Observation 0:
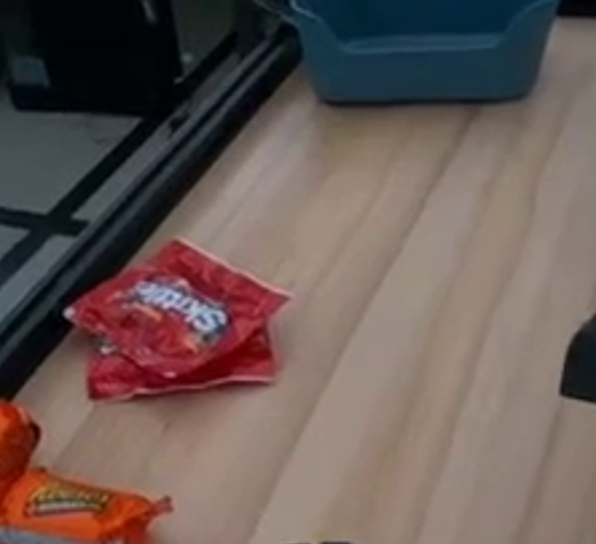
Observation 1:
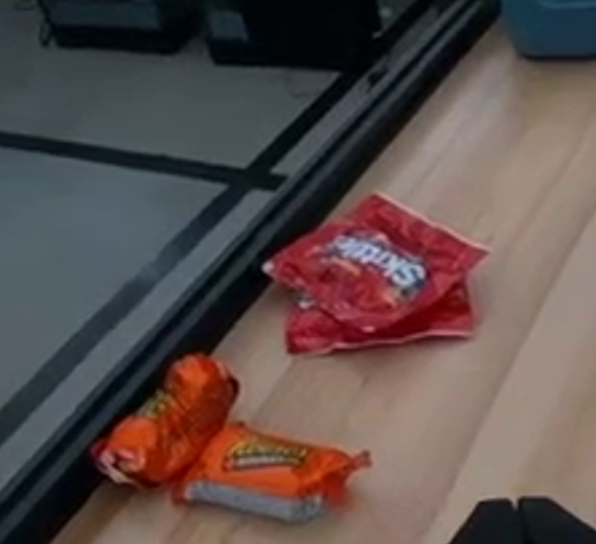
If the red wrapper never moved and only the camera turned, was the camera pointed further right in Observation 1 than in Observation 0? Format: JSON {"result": "no"}
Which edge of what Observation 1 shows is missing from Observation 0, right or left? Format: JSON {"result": "left"}
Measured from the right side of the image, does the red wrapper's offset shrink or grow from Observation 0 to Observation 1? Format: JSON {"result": "shrink"}
